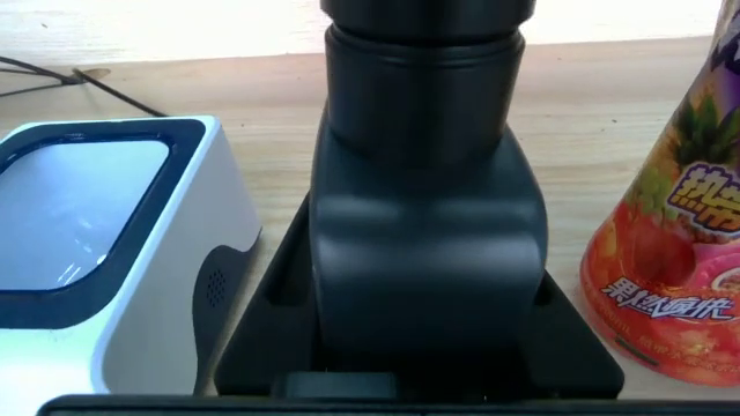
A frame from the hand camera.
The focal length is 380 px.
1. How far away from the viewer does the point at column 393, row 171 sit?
0.063 meters.
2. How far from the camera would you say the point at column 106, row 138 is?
0.155 meters.
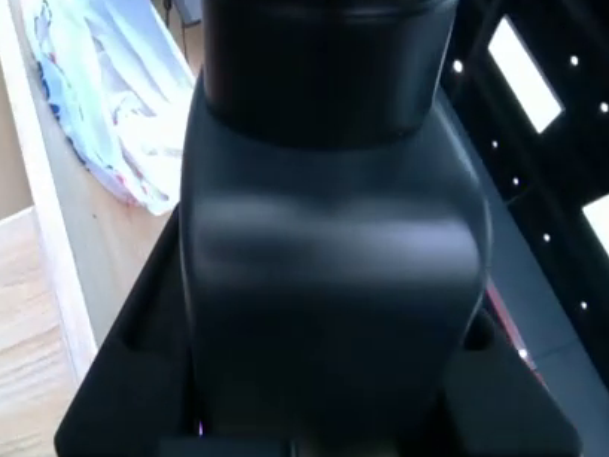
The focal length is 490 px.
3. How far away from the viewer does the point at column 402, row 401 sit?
0.074 meters.
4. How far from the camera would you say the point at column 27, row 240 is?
0.332 meters.
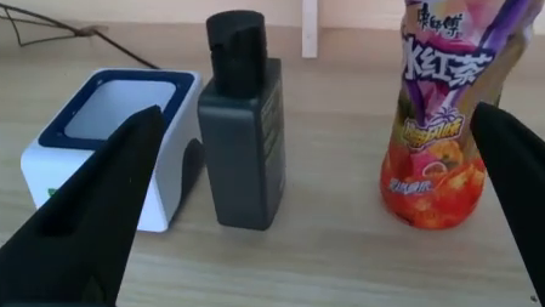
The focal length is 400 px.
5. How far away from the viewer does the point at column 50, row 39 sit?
0.579 meters.
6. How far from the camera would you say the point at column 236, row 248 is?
0.273 meters.
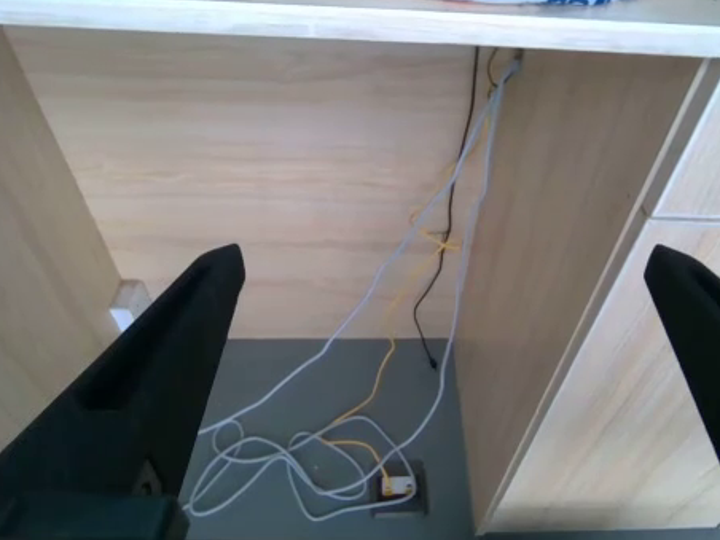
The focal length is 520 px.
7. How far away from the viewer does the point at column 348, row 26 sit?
0.297 meters.
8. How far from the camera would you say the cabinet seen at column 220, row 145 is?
0.943 meters.
